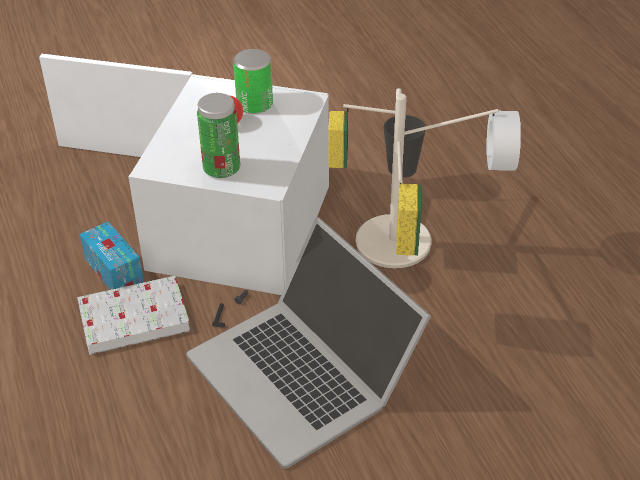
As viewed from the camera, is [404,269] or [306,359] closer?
[306,359]

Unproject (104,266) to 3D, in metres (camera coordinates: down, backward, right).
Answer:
(0.052, -2.036, -0.420)

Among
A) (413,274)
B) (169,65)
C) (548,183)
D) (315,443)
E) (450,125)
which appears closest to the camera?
(315,443)

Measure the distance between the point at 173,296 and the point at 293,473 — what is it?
0.459m

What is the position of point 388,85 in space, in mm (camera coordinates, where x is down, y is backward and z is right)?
(-383, -2593, 170)

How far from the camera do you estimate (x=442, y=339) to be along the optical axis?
6.463 ft

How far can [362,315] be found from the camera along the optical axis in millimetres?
1870

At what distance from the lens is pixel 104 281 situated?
208.3cm

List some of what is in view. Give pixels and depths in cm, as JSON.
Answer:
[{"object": "can", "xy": [253, 80], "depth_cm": 203.5}, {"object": "sponge", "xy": [338, 139], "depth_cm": 192.4}]

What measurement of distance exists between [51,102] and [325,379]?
3.087 feet

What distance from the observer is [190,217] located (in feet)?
6.493

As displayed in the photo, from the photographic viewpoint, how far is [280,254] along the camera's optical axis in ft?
6.510

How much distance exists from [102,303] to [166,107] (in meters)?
0.492

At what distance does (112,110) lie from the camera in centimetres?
231.0

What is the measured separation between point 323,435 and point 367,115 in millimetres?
955

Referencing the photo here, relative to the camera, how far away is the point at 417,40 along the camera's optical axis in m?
2.745

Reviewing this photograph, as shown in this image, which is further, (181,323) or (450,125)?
(450,125)

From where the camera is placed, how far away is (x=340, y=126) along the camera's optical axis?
6.285ft
